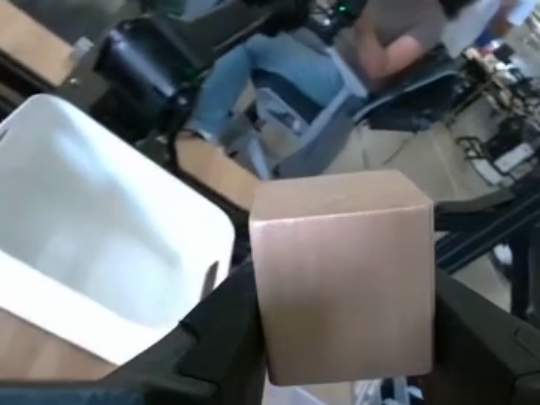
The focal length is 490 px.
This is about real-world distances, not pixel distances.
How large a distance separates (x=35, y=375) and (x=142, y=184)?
170mm

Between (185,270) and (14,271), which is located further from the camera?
(185,270)

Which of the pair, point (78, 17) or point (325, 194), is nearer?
point (325, 194)

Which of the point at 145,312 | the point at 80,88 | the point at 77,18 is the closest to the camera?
the point at 145,312

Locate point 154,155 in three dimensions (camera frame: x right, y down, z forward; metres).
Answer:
(-0.119, -0.048, 0.511)

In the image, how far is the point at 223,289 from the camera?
0.295ft

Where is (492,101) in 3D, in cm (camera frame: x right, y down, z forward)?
(162.5, -73.6, 346.5)

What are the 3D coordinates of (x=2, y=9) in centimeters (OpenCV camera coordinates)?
(-29.4, -21.2, 54.9)

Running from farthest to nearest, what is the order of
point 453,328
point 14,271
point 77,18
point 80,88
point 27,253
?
1. point 77,18
2. point 80,88
3. point 27,253
4. point 14,271
5. point 453,328

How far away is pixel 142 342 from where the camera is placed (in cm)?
35.1

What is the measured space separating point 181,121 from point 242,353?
405 mm

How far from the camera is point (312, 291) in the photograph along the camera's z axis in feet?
0.281

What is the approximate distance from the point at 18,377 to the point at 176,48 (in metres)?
0.274

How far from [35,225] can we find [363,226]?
1.258ft

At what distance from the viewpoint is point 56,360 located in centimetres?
35.2

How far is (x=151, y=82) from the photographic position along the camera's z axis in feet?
1.382

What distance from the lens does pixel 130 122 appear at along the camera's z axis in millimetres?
463

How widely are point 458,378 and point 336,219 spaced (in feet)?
0.103

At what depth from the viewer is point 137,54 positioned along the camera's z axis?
0.415 m

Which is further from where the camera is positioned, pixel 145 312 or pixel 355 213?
pixel 145 312

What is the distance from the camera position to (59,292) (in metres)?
0.325

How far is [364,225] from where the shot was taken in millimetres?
82

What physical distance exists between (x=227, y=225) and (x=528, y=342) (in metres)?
0.380
